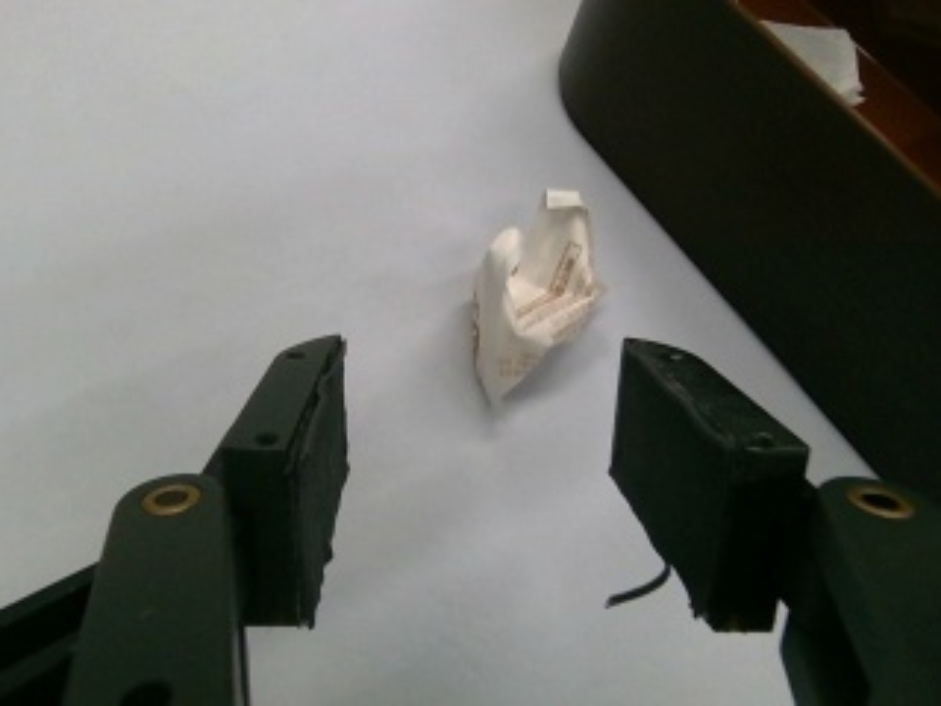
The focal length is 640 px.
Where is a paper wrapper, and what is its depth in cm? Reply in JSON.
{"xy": [536, 286], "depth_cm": 15.8}
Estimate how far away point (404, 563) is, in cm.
14.4
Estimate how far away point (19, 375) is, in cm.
15.1
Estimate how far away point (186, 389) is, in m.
0.154
